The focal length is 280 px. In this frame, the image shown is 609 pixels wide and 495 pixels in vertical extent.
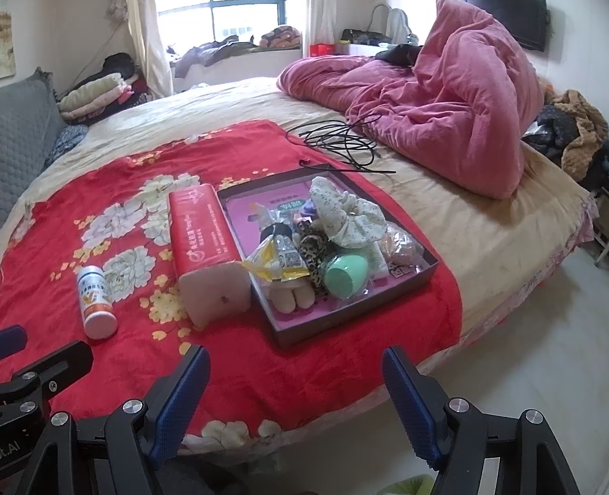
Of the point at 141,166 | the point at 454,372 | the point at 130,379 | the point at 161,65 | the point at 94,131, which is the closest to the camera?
the point at 130,379

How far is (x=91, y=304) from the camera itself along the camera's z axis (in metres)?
0.279

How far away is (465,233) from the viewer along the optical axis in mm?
434

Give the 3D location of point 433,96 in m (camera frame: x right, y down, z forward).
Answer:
(0.344, -0.412, 0.616)

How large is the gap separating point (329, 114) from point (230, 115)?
0.373m

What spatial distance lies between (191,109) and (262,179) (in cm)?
96.0

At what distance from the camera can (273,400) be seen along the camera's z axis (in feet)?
0.842

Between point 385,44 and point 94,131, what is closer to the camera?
point 94,131

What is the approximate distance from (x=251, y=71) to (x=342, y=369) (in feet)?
10.457

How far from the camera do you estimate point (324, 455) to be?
569 mm

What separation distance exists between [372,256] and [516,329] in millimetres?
912

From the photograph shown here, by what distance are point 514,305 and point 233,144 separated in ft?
2.654

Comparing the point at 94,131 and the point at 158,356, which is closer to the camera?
the point at 158,356

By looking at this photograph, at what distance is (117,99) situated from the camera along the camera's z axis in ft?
4.728

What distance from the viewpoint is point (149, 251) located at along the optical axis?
39.9 cm

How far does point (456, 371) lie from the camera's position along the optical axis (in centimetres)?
72.5

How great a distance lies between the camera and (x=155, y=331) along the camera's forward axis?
0.296m

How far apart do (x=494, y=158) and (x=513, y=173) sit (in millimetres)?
51

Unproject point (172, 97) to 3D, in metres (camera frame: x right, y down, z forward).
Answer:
(-0.831, -0.990, 1.481)

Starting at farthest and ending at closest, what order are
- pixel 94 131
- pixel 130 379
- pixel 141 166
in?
1. pixel 94 131
2. pixel 141 166
3. pixel 130 379

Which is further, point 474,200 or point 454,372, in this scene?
point 454,372

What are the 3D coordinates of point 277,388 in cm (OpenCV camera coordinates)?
(-2.7, 14.4, 26.1)

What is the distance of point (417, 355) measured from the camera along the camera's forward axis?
31.0 cm
